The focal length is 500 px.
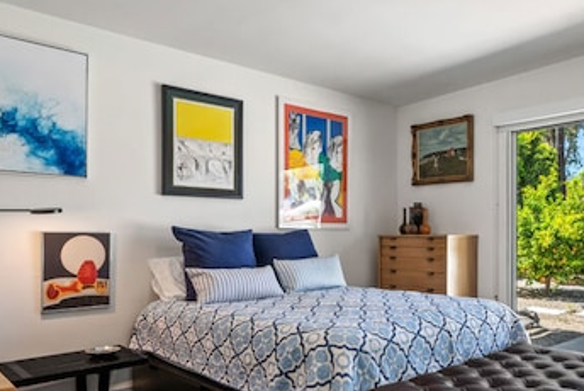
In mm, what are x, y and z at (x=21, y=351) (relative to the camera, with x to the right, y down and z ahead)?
(-1651, 985, 3387)

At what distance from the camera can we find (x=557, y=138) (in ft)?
13.4

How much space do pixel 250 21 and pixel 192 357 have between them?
7.11 ft

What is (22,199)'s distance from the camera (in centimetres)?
346

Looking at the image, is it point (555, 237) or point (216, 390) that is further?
point (555, 237)

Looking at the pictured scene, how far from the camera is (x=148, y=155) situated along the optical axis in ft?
12.9

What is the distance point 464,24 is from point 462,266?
2.13 meters

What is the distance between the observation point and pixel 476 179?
15.1 feet

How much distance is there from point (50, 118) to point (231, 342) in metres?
1.94

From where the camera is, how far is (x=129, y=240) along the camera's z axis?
3.82 metres

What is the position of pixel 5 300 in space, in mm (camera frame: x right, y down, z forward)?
(-1711, 657, 3369)

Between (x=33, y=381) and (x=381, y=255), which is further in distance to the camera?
(x=381, y=255)

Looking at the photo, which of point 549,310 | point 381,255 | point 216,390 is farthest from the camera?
point 381,255

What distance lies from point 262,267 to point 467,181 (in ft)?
7.26

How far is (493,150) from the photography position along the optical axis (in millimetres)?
4458

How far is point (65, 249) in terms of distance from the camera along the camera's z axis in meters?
3.56

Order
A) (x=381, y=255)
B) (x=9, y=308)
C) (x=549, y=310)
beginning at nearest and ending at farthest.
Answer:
(x=9, y=308) < (x=549, y=310) < (x=381, y=255)

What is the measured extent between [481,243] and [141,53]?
10.6ft

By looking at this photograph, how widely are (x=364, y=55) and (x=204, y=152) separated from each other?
57.9 inches

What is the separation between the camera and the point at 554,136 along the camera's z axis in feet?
13.5

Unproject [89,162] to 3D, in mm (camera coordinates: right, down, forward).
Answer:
(-1324, -204, 3692)

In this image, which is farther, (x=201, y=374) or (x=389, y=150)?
(x=389, y=150)

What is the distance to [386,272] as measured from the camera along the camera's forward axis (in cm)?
494
